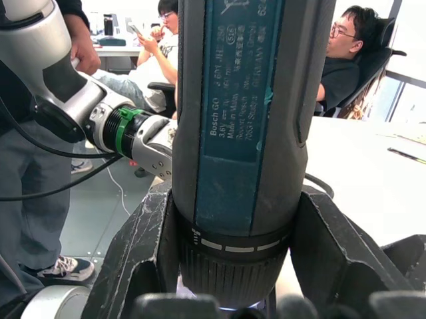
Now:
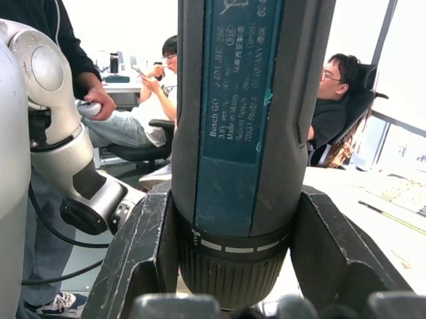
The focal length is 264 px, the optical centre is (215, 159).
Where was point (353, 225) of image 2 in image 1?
on the gripper
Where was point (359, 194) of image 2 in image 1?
[387, 141]
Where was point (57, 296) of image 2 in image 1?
[58, 260]
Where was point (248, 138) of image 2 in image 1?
moved
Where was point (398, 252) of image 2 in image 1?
out of view
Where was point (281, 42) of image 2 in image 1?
on the gripper
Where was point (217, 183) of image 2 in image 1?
moved
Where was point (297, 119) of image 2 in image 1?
on the gripper
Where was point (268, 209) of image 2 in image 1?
on the gripper
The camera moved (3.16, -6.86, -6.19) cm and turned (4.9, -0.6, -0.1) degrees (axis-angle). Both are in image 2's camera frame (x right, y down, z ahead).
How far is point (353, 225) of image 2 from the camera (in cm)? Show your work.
Same point in image 1: it moves with the camera, so can't triangulate
Depth by eye ≈ 6.7 cm
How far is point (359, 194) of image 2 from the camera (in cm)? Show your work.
Same point in image 1: (387, 141)
Lens distortion: small
Without the rotation = (387, 141) rotated by (-4.9, 0.6, 0.1) degrees = (391, 164)
Parallax in x = 391 - 359 = 32 px
Pixels from centre = 391 - 215 = 176 px
Depth = (focal length · move right - pixels from centre · move ahead) / parallax = (264 · 3.16 - 176 · (-6.19)) / 32 = (834.24 - (-1089.44)) / 32 = 1923.68 / 32 = 60.1 cm
